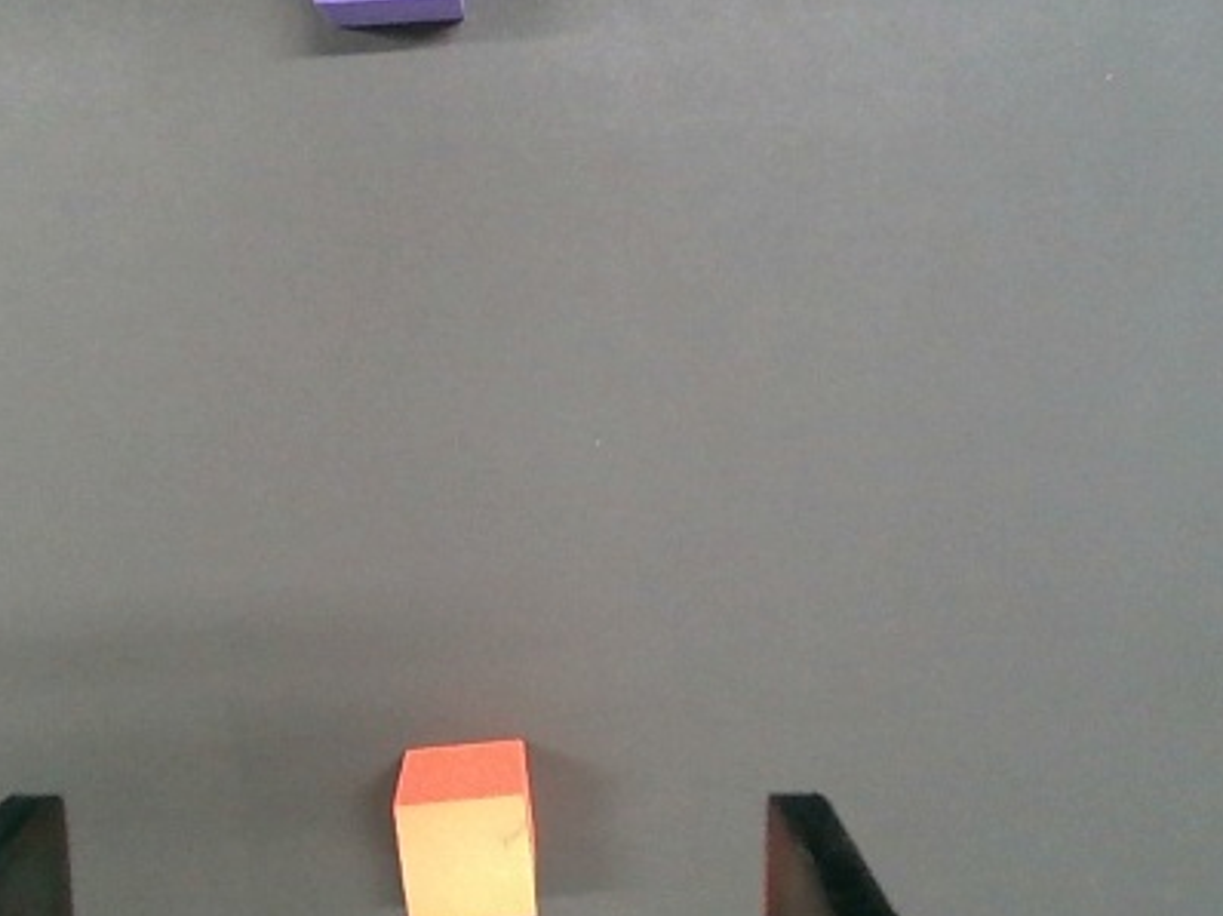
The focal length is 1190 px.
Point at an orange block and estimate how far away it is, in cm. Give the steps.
Pixel: (459, 794)
Opposite edges: (397, 841), (531, 828)
Apparent size = √((531 − 397)² + (841 − 828)²) = 135 px
True size ≈ 6.3 cm
Depth = focal length × true size / apparent size = 1190 × 6.3 / 135 = 55.5 cm
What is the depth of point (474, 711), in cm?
59.1
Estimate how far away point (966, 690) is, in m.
0.580
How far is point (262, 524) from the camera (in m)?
0.582
